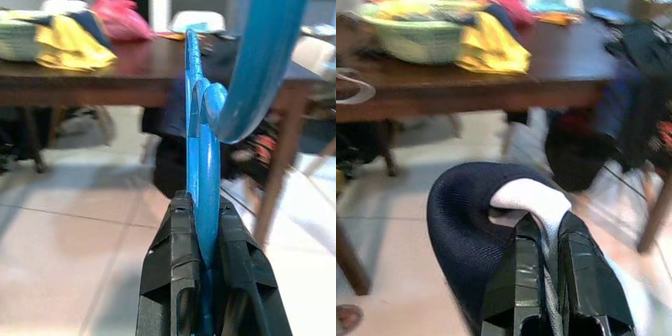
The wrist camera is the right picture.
Let me check the distance from the spot at (527, 296) to the white cloth located at (532, 198). Reply in plain English.

Just about 0.034 m.

Which lies at the greater depth: the spot at (613, 225) or the white cloth located at (532, 198)? Reply in plain English.

The spot at (613, 225) is further.

What's the camera's distance to the spot at (658, 157)? Reply in plain English.

Roughly 0.807 m from the viewpoint.

How much extra depth does the spot at (466, 72) have over the spot at (527, 296)? Reply in plain English.

by 0.546 m

Which is nearer to us in this shot, the spot at (631, 147) or the spot at (624, 210)? Reply in plain English.

That would be the spot at (631, 147).

What is the distance between the camera and the spot at (566, 256)? Reply in plain English.

Roughly 0.078 m.

